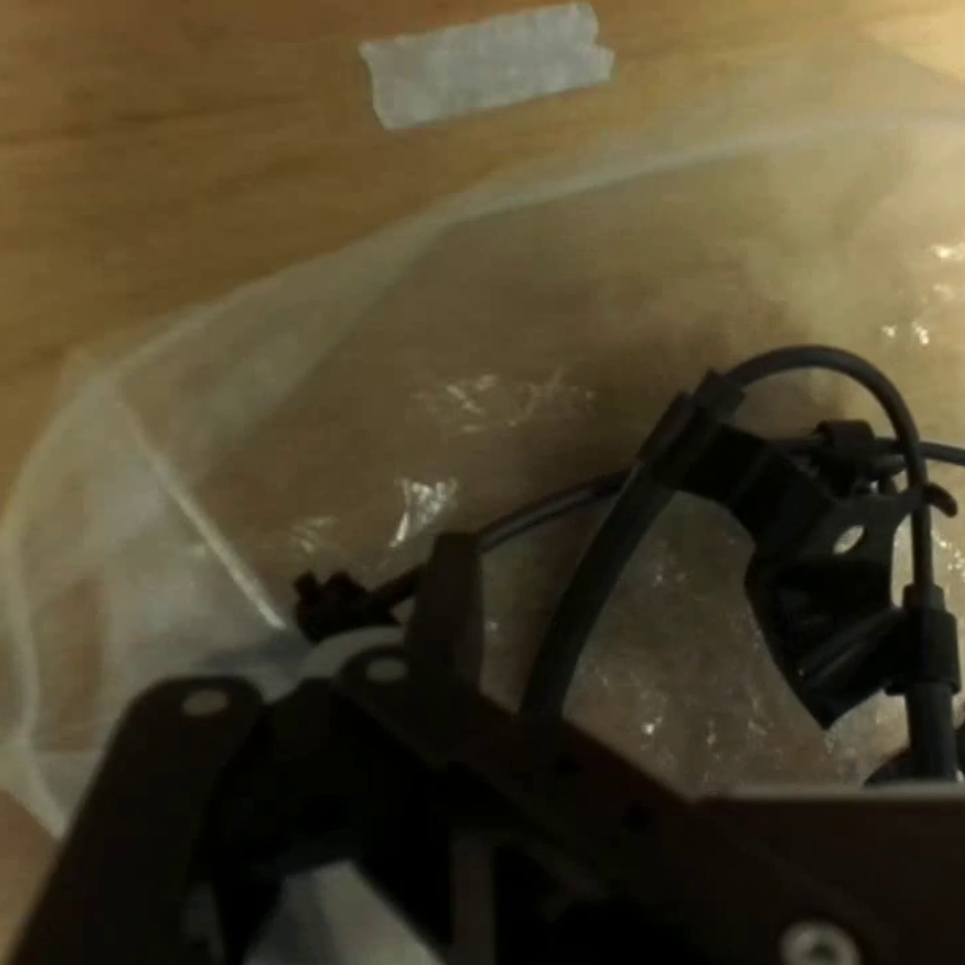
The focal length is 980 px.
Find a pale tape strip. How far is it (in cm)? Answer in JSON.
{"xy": [488, 66], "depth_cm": 17.4}
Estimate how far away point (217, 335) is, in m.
0.166
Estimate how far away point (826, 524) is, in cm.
18.3
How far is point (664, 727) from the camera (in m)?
0.212
